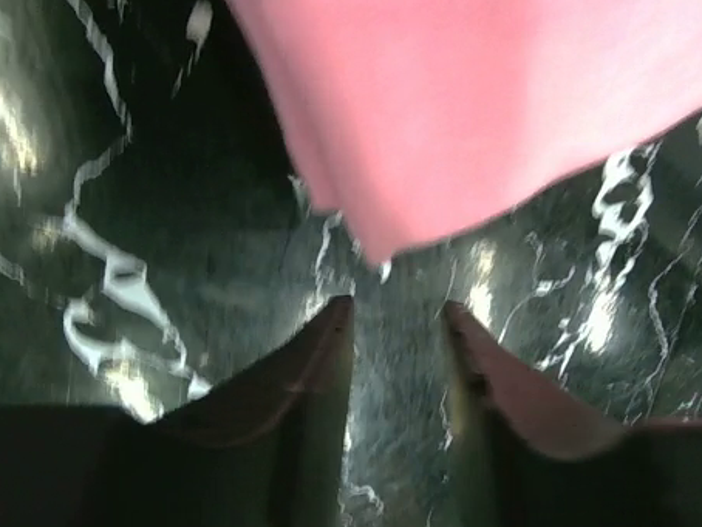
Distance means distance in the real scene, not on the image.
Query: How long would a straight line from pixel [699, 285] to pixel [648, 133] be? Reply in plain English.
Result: Around 13.0 centimeters, point to point.
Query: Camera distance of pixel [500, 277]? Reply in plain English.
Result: Looks like 20.4 centimeters.
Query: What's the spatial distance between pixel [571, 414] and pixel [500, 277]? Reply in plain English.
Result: About 13.1 centimeters, straight-line.
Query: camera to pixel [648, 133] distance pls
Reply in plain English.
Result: 15.2 centimeters from the camera.
